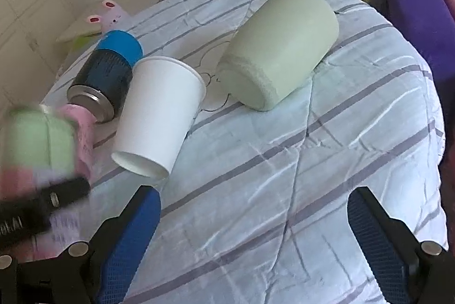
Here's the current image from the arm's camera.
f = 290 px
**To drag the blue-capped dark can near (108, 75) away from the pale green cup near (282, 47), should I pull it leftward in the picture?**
yes

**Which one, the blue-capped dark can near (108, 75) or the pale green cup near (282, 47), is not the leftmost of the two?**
the pale green cup

